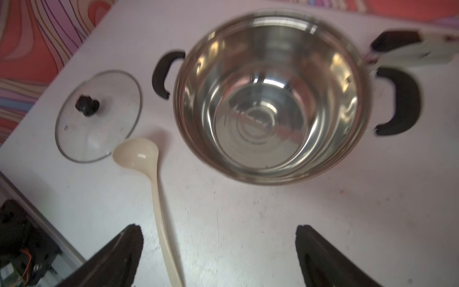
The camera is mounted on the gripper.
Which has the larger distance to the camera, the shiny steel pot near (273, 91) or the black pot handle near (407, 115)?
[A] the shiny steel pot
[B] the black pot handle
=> A
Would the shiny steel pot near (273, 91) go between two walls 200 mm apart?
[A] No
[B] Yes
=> A
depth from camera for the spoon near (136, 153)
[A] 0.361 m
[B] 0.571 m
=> A
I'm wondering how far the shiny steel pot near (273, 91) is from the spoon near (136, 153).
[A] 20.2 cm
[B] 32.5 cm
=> B
